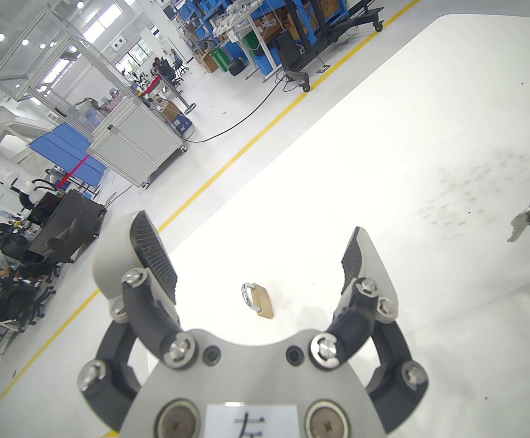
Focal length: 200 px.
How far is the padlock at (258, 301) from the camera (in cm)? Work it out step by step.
Real size ≈ 5.3 cm
Opposite edges: (249, 283), (267, 318)
Size in the image = √((267 - 249)² + (318 - 283)²) = 39 px
Depth = focal length · real size / size in the image = 200 · 5.3 / 39 = 27.2 cm
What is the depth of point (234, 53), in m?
3.54
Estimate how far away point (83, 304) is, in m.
2.09
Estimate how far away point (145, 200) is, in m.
2.64
